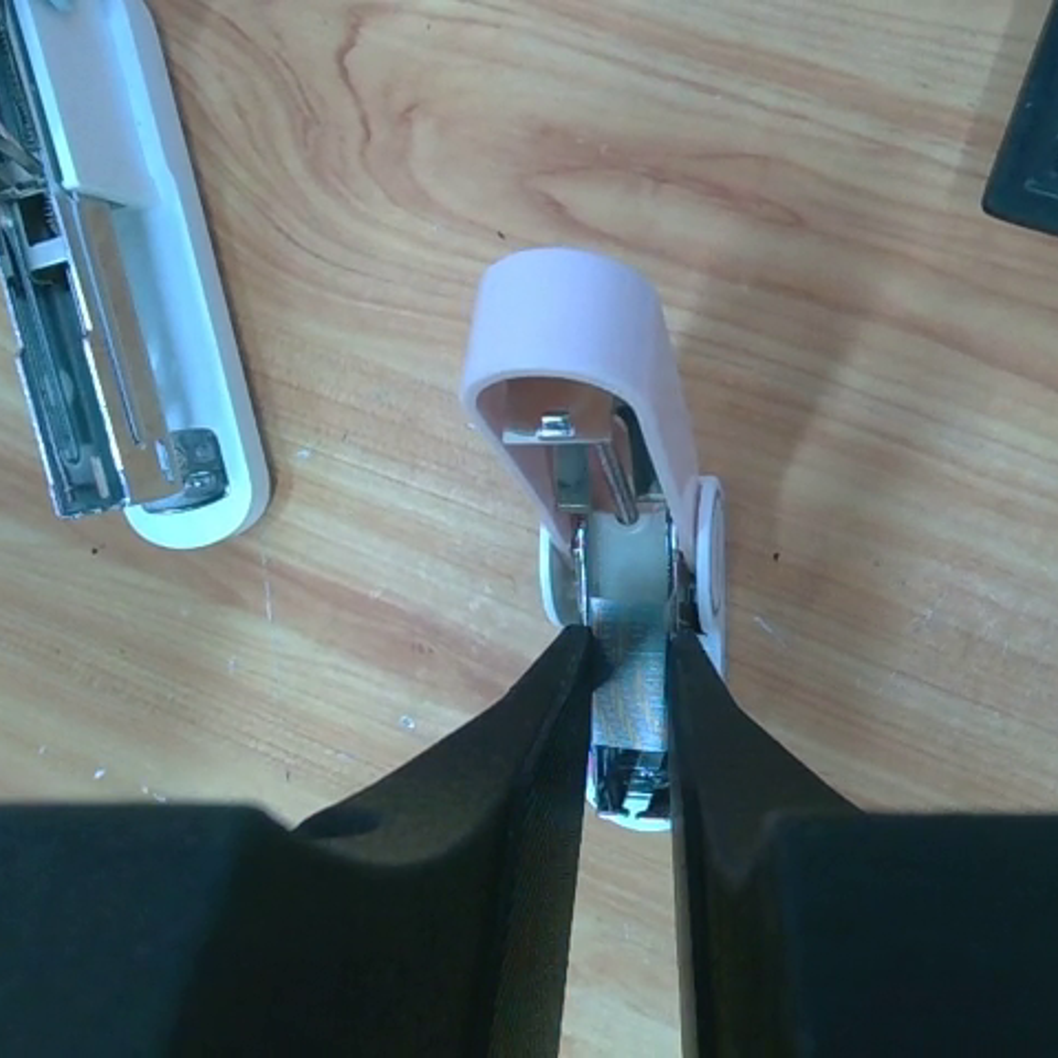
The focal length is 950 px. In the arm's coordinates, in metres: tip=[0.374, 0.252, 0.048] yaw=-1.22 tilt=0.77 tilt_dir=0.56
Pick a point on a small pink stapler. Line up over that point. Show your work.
Small pink stapler: pixel (591, 375)
Where the gripper would land: (665, 613)
Gap right in the picture: about 0.006 m, ignoring height (the point only appears left of the landing spot because of the viewpoint)
Gap up in the picture: about 0.040 m
Picture right, in the arm's axes = (cos(yaw), sin(yaw)) = (cos(-1.22), sin(-1.22)) = (0.344, -0.939)
Picture up, in the arm's axes = (-sin(yaw), cos(yaw)) = (0.939, 0.344)
Move = gap right * picture right + gap up * picture up = 0.006 * (0.344, -0.939) + 0.040 * (0.939, 0.344) = (0.040, 0.008) m
Goal = tip + move = (0.374, 0.252) + (0.040, 0.008) = (0.414, 0.260) m
Distance to move = sqrt(0.040^2 + 0.008^2) = 0.041 m
Lined up to begin with (within 0.02 m)? 0.041 >= 0.02, so no
